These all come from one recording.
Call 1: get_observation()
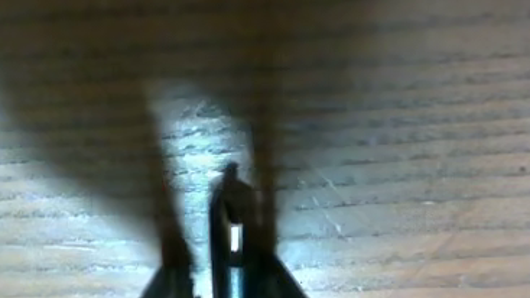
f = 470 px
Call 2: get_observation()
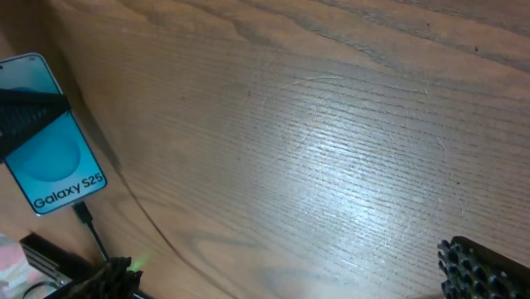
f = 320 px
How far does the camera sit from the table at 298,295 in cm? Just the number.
29.8
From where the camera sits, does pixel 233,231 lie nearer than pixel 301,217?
No
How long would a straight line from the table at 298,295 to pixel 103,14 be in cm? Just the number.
30.4
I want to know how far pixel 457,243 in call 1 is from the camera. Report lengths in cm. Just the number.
9.8
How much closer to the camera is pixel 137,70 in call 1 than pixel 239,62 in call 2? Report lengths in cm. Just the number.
16.3
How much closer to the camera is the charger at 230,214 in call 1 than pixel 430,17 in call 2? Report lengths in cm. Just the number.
8.2
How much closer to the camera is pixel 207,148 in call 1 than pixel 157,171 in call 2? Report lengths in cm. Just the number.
24.6
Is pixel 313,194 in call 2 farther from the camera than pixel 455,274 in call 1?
Yes
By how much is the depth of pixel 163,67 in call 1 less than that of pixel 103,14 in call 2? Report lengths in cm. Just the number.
20.5
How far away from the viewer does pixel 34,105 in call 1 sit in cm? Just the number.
6.5
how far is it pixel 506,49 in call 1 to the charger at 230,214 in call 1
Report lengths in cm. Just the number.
4.8
